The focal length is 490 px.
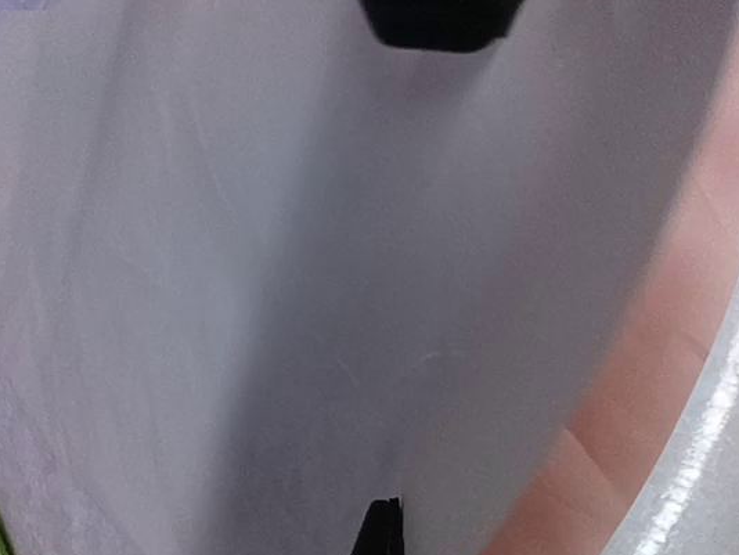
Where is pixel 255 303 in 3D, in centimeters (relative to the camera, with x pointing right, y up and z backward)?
(-4.9, -1.1, -20.4)

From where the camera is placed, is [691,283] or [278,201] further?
[278,201]

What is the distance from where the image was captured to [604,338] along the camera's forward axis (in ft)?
0.480

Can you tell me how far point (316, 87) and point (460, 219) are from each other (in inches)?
3.61

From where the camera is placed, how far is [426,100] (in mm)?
183

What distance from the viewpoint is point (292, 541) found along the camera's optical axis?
7.13 inches

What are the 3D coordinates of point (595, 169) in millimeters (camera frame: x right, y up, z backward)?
(78, 37, -154)

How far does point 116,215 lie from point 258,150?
0.106 meters

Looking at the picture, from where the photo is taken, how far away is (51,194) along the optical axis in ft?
0.979

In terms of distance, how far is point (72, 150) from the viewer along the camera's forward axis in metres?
0.294

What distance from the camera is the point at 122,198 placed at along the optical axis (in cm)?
25.7

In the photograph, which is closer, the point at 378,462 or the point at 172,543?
the point at 378,462

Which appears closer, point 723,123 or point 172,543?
point 723,123

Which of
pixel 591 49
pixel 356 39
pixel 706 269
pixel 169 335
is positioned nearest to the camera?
pixel 706 269

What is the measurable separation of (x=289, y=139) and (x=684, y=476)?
0.671 feet

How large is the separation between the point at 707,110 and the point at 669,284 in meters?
0.067

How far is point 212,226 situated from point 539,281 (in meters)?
0.148

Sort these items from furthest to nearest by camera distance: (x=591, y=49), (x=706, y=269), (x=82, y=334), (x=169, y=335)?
(x=82, y=334) > (x=169, y=335) > (x=591, y=49) > (x=706, y=269)

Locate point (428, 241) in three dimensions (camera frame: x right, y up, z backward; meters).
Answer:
(0.021, 0.013, -0.175)

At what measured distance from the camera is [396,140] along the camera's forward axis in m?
0.186

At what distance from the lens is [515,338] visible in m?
0.158

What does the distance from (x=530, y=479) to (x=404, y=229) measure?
10.0cm

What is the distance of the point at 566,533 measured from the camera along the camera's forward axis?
14.2 centimetres
